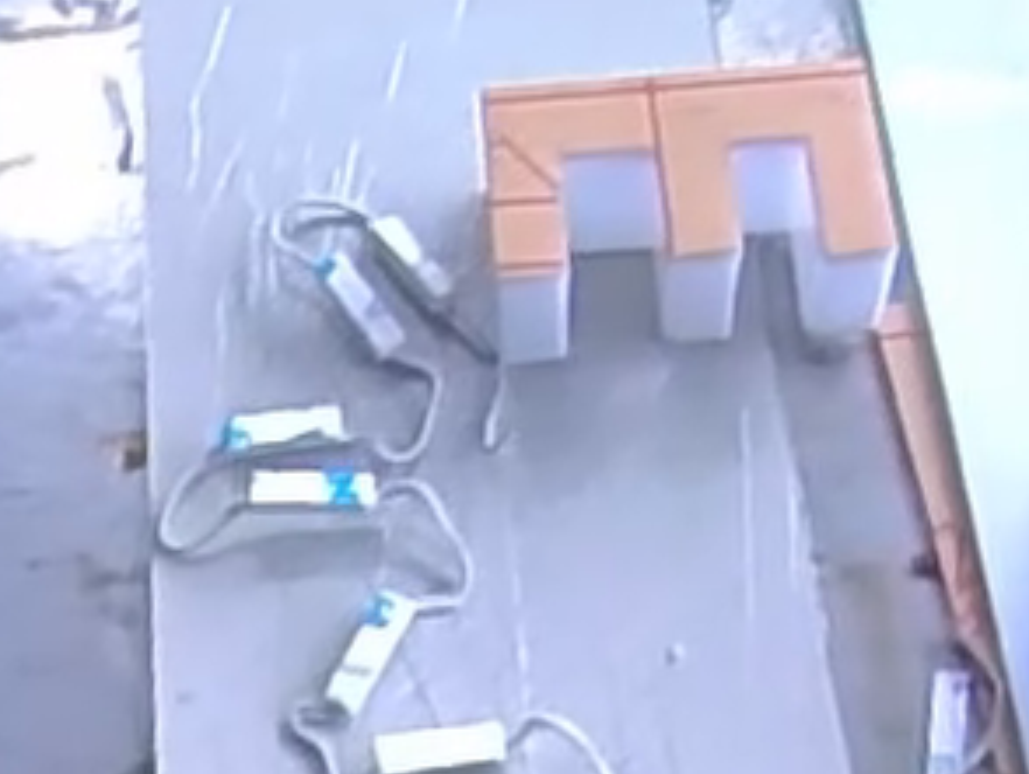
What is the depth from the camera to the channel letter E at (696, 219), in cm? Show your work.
Edges: (484, 211), (895, 213)
Real span across the view ≈ 9.0 cm
Span in pixels = √((895 − 484)² + (213 − 211)²) = 411 px
Focal length ≈ 2310 px
Depth = focal length × real span ÷ span in pixels = 2310 × 9.0 ÷ 411 = 50.6 cm
